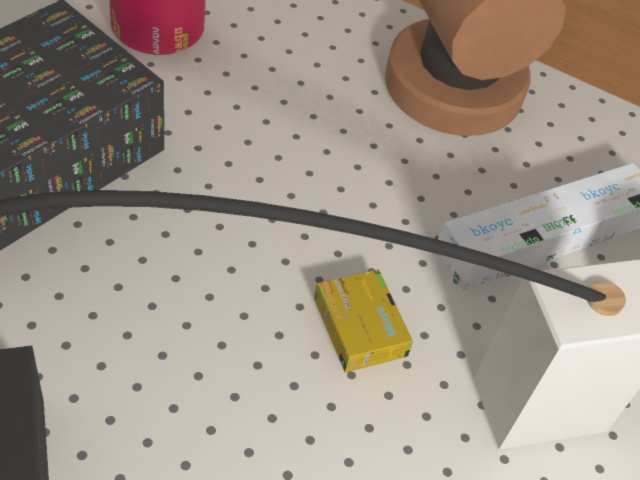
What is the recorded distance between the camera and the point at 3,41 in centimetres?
78.6

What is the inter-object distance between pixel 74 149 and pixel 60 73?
0.224ft

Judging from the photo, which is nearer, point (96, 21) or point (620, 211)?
point (620, 211)

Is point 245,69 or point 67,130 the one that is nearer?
point 67,130

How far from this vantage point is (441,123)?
0.889 meters

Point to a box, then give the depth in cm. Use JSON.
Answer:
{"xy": [547, 223], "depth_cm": 80.0}

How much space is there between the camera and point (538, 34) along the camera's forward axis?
83.3 cm

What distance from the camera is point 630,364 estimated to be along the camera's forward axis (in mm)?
638

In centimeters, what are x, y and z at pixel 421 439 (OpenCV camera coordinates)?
(7.4, 14.5, 70.4)

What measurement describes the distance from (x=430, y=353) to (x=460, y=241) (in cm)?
9.4

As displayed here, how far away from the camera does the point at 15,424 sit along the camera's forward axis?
58.8 centimetres

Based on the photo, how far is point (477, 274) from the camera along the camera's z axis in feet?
2.560

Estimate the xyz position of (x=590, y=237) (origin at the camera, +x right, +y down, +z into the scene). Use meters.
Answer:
(0.229, -0.002, 0.824)

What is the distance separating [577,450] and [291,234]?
0.281 metres

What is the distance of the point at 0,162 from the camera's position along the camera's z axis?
708mm

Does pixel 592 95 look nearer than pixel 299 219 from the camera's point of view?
No

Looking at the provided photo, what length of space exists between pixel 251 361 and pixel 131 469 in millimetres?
120

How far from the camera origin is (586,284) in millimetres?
629
